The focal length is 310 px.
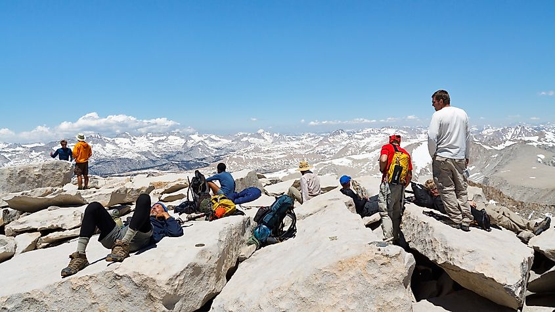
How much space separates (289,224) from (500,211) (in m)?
6.97

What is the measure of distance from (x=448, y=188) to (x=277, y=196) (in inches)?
381

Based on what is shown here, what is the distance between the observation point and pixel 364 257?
5.82 metres

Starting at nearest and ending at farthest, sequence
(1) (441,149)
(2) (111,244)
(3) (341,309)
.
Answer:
(3) (341,309), (2) (111,244), (1) (441,149)

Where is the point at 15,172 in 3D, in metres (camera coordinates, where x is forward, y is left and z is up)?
(15.55, 13.23, -0.83)

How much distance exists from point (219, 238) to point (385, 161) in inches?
201

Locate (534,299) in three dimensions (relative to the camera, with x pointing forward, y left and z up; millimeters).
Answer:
(7535, -6298, -3502)

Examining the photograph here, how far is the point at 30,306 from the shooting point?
233 inches

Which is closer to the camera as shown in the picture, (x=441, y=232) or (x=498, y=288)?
(x=498, y=288)

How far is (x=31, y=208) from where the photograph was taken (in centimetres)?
1234

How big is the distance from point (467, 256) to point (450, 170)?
2.57 meters

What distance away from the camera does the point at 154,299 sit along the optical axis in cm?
586

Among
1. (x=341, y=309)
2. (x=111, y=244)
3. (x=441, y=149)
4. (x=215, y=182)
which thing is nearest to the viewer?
(x=341, y=309)

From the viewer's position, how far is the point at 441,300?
7621mm

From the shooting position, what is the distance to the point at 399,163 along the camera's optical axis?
876 centimetres

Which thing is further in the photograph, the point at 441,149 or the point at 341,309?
the point at 441,149

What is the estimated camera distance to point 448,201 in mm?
8445

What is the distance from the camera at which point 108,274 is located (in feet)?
19.7

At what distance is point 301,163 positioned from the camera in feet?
48.6

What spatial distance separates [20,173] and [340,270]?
17319 millimetres

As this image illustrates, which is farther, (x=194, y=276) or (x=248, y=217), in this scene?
(x=248, y=217)

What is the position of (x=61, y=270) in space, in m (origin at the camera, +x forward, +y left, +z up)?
(6.77, 4.75, -2.51)

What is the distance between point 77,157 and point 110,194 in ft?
13.5
